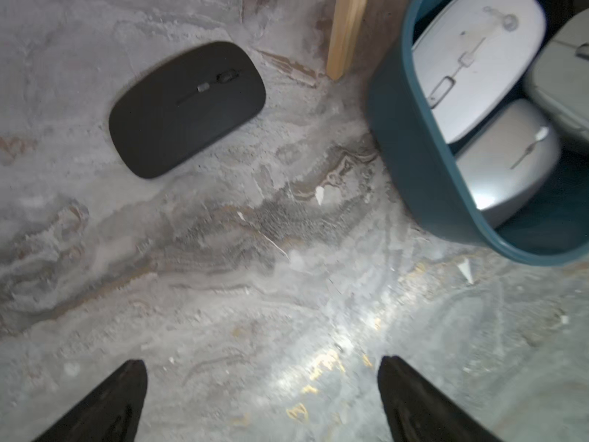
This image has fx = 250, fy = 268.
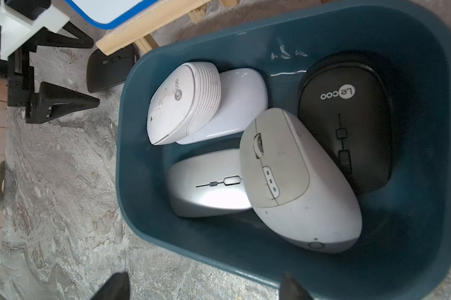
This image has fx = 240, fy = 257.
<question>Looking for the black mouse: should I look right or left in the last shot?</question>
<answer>right</answer>
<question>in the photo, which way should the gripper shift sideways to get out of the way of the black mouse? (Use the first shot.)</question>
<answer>right</answer>
